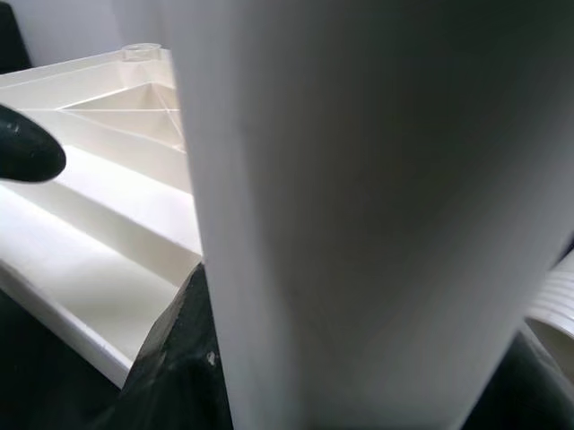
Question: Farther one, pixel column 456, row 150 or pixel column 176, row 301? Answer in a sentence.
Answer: Of pixel column 456, row 150 and pixel column 176, row 301, the one with the larger depth is pixel column 176, row 301.

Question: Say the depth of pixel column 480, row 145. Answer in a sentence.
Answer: From the lens, pixel column 480, row 145 is about 1.7 inches away.

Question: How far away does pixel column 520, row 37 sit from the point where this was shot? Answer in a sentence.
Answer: From the lens, pixel column 520, row 37 is about 1.5 inches away.

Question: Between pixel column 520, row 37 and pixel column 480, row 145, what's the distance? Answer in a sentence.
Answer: From pixel column 520, row 37 to pixel column 480, row 145 it is 0.5 inches.

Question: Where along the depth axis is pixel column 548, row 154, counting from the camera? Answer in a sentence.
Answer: Pixel column 548, row 154 appears at a camera distance of 1.9 inches.

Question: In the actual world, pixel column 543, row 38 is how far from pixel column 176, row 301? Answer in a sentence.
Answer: As the crow flies, pixel column 543, row 38 to pixel column 176, row 301 is 2.7 inches.

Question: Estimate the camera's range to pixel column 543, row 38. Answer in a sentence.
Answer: Measured from the camera, pixel column 543, row 38 is 1.5 inches away.

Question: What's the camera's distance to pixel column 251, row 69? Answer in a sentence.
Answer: The range from the camera to pixel column 251, row 69 is 1.7 inches.

